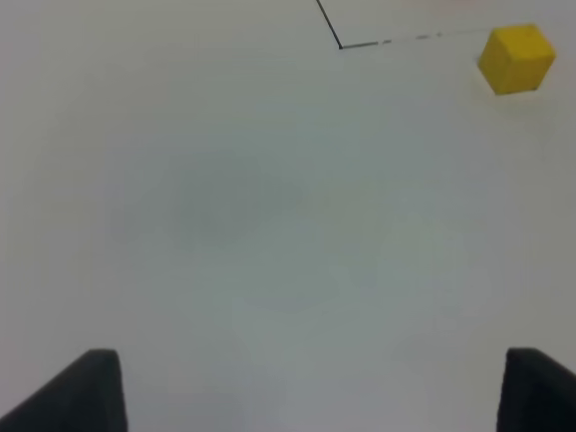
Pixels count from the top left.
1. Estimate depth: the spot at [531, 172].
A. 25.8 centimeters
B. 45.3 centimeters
B. 45.3 centimeters
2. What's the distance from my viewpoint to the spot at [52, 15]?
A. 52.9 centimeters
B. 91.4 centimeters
A. 52.9 centimeters
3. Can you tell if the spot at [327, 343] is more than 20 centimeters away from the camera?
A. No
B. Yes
B. Yes
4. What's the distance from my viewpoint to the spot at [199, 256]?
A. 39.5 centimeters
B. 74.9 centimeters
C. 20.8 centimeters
A. 39.5 centimeters
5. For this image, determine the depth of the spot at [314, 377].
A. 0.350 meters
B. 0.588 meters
A. 0.350 meters
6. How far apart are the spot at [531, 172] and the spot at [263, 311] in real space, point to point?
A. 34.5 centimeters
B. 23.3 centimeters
B. 23.3 centimeters
